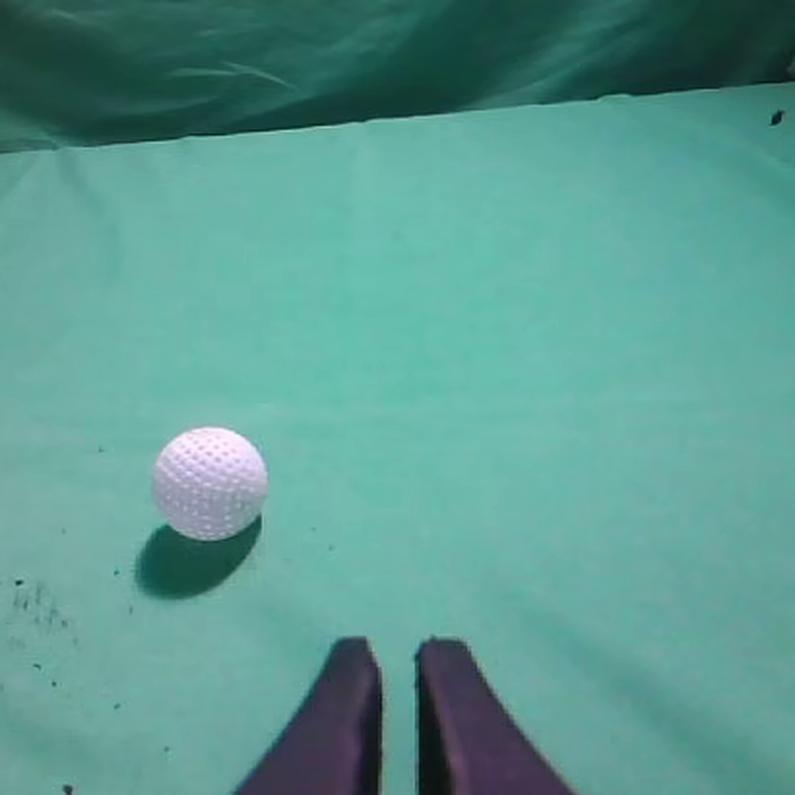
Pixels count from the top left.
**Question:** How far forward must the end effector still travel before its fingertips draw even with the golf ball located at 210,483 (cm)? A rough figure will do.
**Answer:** roughly 19 cm

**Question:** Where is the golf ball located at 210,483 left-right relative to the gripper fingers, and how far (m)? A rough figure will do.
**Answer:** left: 0.06 m

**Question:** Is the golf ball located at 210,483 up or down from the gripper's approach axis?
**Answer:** down

